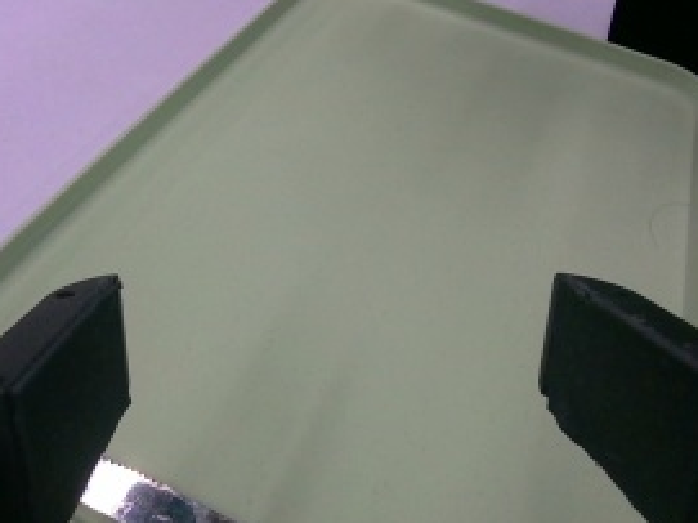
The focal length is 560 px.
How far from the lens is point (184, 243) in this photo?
0.246m

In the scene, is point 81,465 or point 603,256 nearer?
point 81,465

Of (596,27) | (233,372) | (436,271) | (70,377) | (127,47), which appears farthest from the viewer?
(596,27)

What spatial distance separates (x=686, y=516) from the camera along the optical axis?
7.3cm

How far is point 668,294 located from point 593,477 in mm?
106

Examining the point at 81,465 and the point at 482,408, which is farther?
the point at 482,408

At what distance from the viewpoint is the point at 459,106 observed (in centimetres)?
34.4

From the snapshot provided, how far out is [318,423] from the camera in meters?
0.206

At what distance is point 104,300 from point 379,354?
15.7 cm

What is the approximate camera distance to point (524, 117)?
1.135 feet

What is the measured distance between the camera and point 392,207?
0.930ft

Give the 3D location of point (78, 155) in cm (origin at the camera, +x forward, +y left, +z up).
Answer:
(26.8, 13.6, 5.3)

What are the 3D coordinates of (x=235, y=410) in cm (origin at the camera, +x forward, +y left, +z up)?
(20.3, 4.2, -5.5)

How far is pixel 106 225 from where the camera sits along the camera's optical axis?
9.57 inches

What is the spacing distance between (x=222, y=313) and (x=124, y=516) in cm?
8.5

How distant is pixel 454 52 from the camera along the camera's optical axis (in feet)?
1.245

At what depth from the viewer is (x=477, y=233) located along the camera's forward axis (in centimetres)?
28.2

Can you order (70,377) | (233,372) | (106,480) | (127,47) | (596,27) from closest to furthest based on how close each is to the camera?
(70,377) → (106,480) → (233,372) → (127,47) → (596,27)

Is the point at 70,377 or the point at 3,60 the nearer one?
the point at 70,377

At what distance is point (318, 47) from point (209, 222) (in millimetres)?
165

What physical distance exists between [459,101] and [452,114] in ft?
0.046

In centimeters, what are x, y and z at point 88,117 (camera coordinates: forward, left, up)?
(28.6, 13.9, 7.7)

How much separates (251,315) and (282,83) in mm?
164
